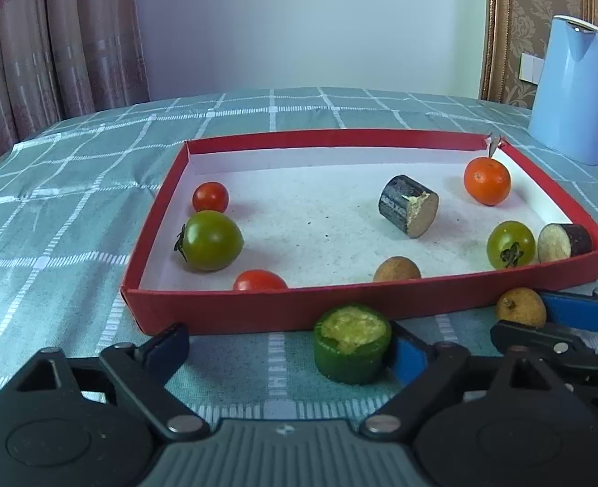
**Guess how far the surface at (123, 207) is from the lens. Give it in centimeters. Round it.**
26 cm.

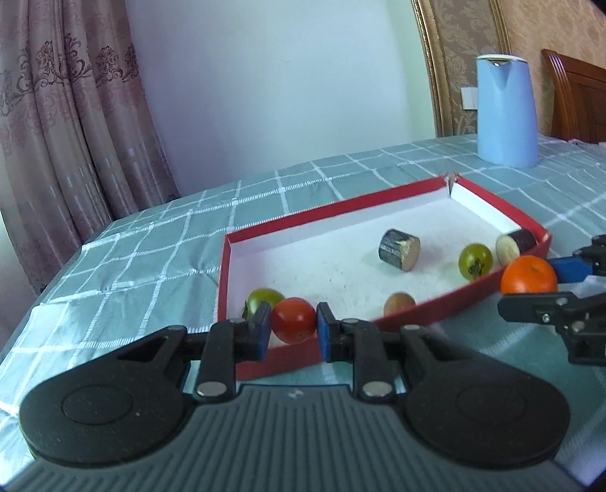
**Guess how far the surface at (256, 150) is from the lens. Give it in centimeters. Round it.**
119 cm.

